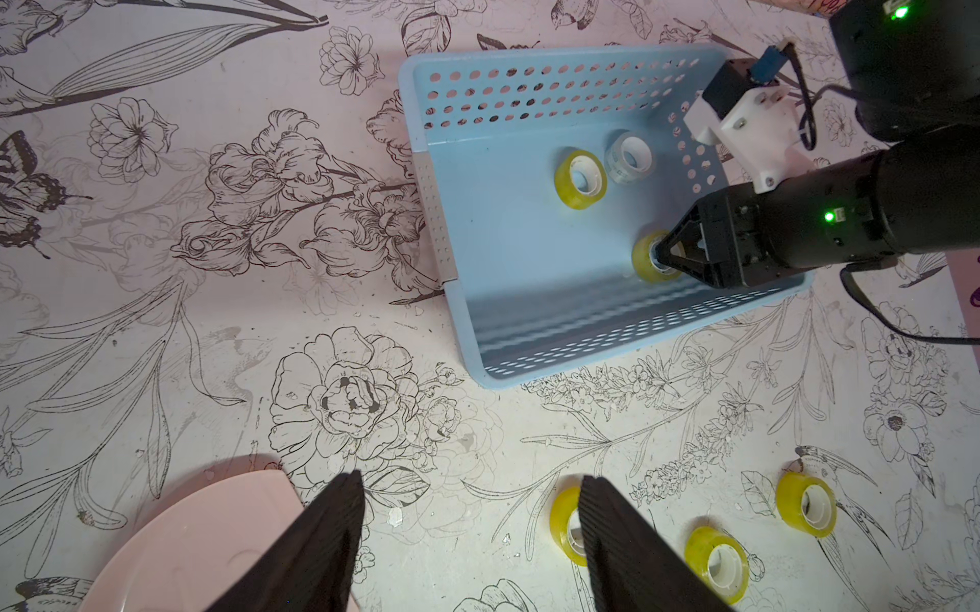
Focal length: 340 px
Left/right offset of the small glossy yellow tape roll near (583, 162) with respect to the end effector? 4.0 inches to the right
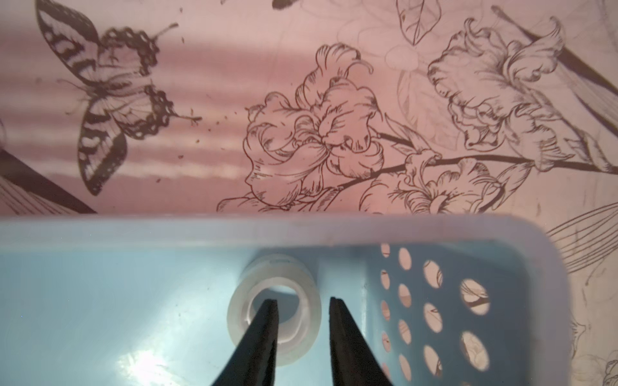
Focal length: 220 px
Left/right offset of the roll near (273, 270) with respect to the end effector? 0.6 inches to the left
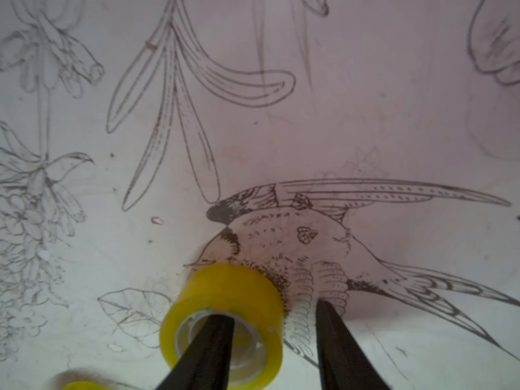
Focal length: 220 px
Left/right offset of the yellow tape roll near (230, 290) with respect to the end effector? 0.7 inches to the left
